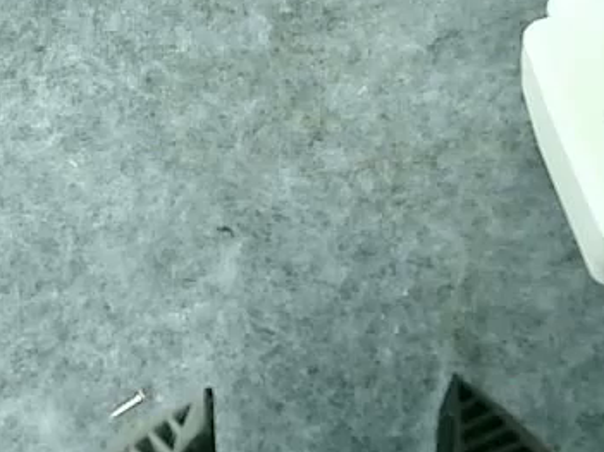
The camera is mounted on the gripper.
the spot at pixel x=449, y=396 to the spot at pixel x=489, y=279 straight line (inches): 1.4
depth reading for the spot at pixel x=431, y=174 (inches): 6.2
the spot at pixel x=449, y=396 camera depth (inches): 4.8
depth to the spot at pixel x=475, y=195 (inches): 6.1
